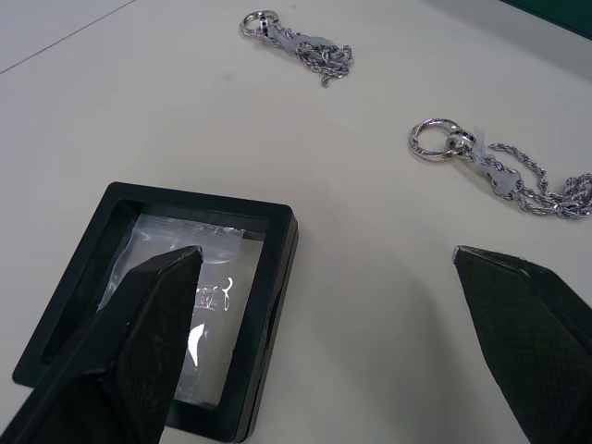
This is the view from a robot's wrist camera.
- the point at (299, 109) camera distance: 162 mm
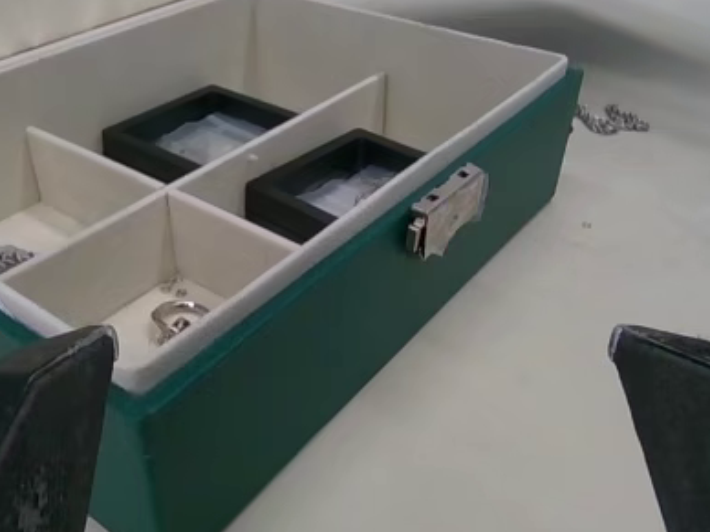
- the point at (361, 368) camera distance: 210 mm
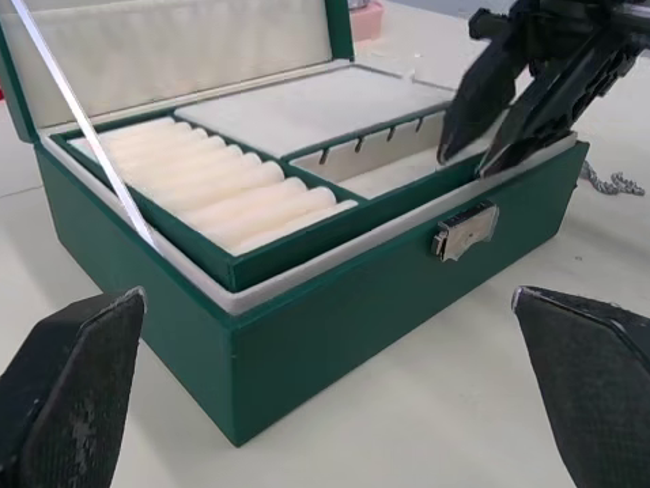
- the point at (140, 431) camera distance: 187 mm
